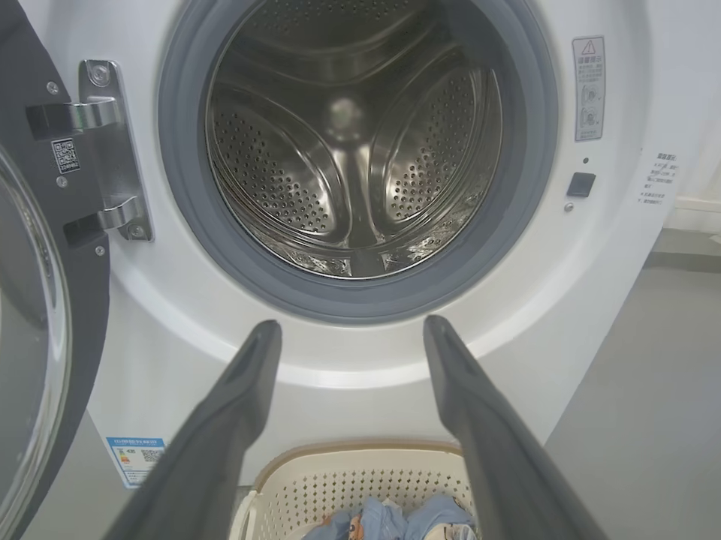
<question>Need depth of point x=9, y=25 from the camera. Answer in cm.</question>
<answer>20 centimeters</answer>
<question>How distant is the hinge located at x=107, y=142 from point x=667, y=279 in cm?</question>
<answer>163 centimeters</answer>
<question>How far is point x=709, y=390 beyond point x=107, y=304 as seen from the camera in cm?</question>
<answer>50 centimeters</answer>
